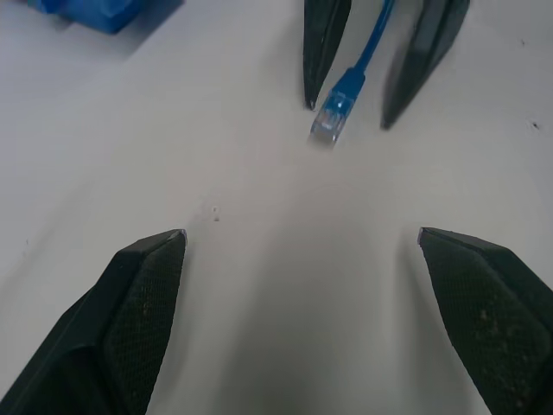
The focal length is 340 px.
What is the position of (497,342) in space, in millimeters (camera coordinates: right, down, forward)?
(43, 26, 66)

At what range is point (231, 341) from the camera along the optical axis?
0.105 meters

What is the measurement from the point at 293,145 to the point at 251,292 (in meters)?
0.063

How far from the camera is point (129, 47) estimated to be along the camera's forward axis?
0.178 meters

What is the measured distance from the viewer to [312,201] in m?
0.128

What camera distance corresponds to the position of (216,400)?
96 millimetres

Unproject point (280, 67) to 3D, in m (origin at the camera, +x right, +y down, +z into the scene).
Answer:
(0.002, -0.067, 0.162)

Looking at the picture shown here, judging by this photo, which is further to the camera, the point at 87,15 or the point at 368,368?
the point at 87,15

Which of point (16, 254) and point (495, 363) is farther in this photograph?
point (16, 254)

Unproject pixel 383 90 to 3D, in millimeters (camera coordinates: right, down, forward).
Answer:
(48, -53, 151)

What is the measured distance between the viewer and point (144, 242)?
0.085m

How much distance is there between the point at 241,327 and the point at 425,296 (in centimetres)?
6.0

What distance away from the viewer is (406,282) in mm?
112

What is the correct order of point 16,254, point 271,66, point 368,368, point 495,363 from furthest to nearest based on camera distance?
point 271,66
point 16,254
point 368,368
point 495,363

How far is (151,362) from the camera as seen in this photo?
0.074 meters

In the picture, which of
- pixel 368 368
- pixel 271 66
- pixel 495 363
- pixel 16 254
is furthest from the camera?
pixel 271 66

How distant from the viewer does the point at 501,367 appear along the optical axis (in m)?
0.065

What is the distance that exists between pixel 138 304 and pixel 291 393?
55 millimetres

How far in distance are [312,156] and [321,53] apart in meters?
0.040

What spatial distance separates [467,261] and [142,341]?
0.072 metres

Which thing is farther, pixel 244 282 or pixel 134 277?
pixel 244 282

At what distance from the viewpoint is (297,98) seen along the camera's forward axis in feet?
0.500
